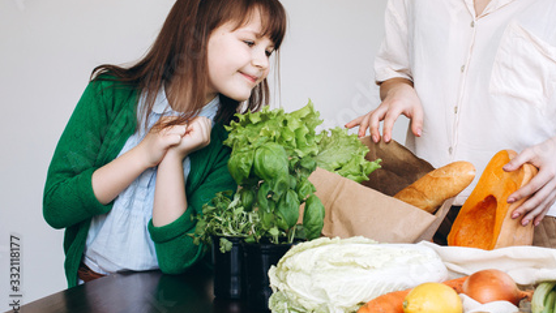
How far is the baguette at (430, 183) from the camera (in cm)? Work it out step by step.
Opposite edges: (410, 205), (472, 164)
Real span: about 12.8 cm
Apparent span = sqrt((472 - 410)^2 + (205 - 164)^2) = 74 px
Focal length: about 620 px
Depth = focal length * real span / apparent span = 620 * 12.8 / 74 = 107.2 cm
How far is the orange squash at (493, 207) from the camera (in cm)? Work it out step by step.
Opposite edges: (503, 149), (503, 247)
Real span: about 17.3 cm
Apparent span = 247 - 149 = 98 px
Depth = focal length * real span / apparent span = 620 * 17.3 / 98 = 109.4 cm
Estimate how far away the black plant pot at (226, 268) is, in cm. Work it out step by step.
Opposite edges: (228, 237), (228, 300)
Real span: about 9.4 cm
Apparent span = 300 - 237 = 63 px
Depth = focal length * real span / apparent span = 620 * 9.4 / 63 = 92.5 cm
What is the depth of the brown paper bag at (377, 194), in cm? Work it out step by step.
Opposite edges: (319, 198), (453, 199)
Real span: about 21.9 cm
Apparent span = sqrt((453 - 319)^2 + (199 - 198)^2) = 134 px
Depth = focal length * real span / apparent span = 620 * 21.9 / 134 = 101.3 cm
